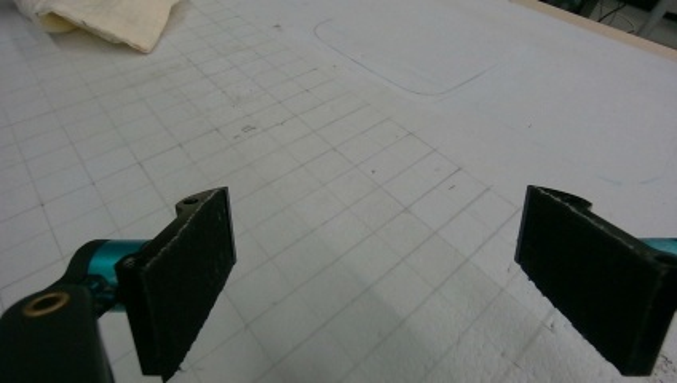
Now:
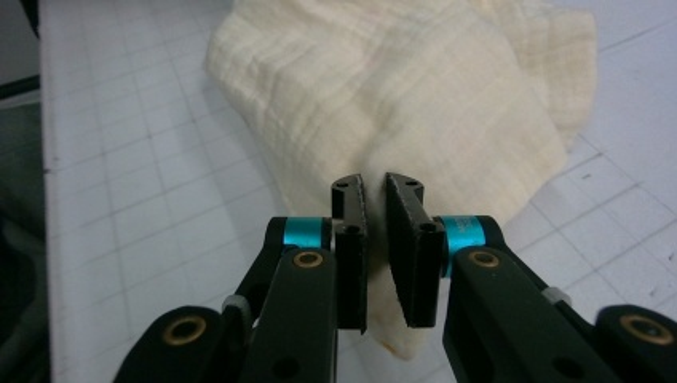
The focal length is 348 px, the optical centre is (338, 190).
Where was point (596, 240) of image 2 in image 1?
[464, 235]
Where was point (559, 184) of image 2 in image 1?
[432, 196]
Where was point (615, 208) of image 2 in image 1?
[475, 208]
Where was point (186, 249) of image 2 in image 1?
hidden
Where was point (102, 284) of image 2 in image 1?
out of view
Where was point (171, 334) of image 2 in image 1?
on the gripper
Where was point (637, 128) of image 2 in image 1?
[483, 146]
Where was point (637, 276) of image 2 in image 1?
[496, 258]
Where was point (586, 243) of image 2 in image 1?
[458, 239]
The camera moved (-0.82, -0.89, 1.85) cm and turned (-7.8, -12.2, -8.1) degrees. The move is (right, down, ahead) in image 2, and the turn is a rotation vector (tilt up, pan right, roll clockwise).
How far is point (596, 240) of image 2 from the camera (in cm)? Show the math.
Match in image 1: (464, 235)
Lens distortion: small
Without the rotation = (464, 235) rotated by (7.8, 12.2, 8.1) degrees = (549, 214)
Shift in x = 549 − 596 = -47 px
Pixels from centre = 549 − 338 = 211 px
Depth = (focal length × move right − pixels from centre × move ahead) ÷ shift = (348 × (-0.82) − 211 × 1.85) ÷ (-47) = (-285.36 − 390.35) ÷ (-47) = -675.71 ÷ (-47) = 14.4 cm
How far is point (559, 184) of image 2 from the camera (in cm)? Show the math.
Match in image 1: (432, 196)
Lens distortion: small
Without the rotation = (432, 196) rotated by (7.8, 12.2, 8.1) degrees = (520, 167)
Shift in x = 520 − 559 = -39 px
Pixels from centre = 520 − 338 = 182 px
Depth = (focal length × move right − pixels from centre × move ahead) ÷ shift = (348 × (-0.82) − 182 × 1.85) ÷ (-39) = (-285.36 − 336.7) ÷ (-39) = -622.06 ÷ (-39) = 16.0 cm
